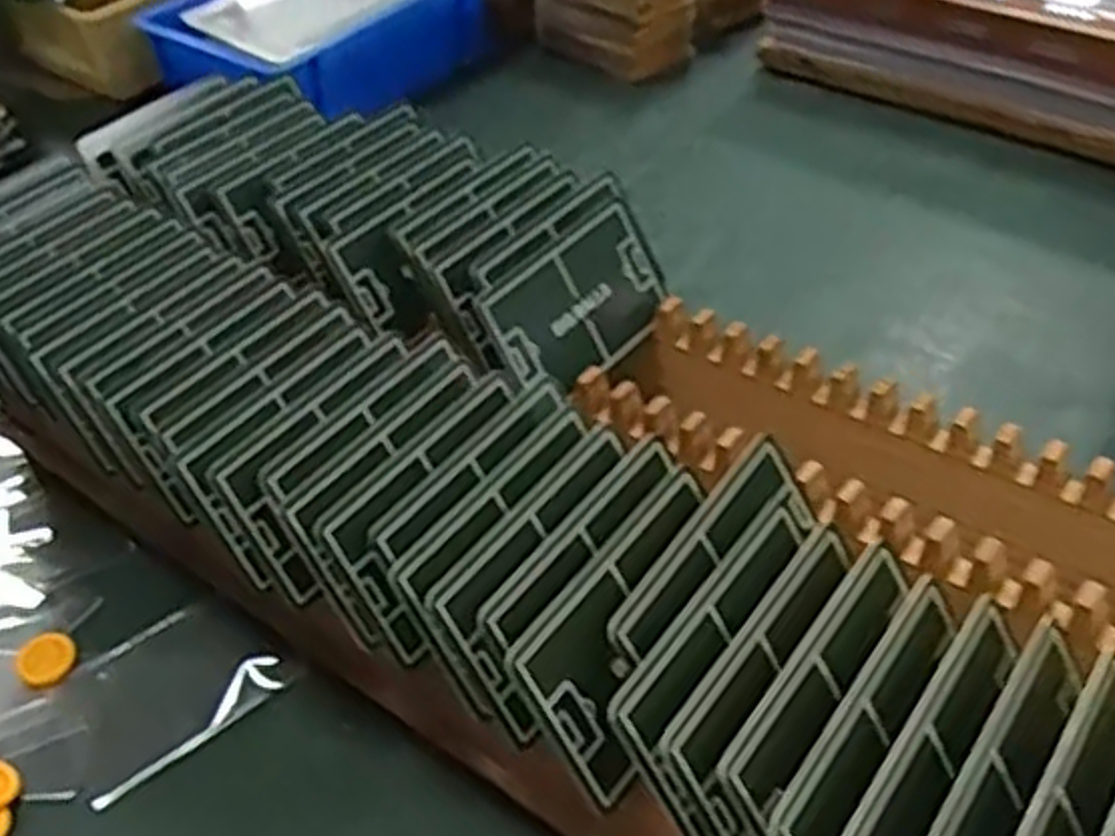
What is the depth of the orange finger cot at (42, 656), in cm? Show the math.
Endpoints: (14, 659), (77, 659)
Real size ≈ 2.3 cm
Size in pixels = 77 - 14 = 63 px
Focal length ≈ 1140 px
Depth = focal length * real size / size in pixels = 1140 * 2.3 / 63 = 41.6 cm
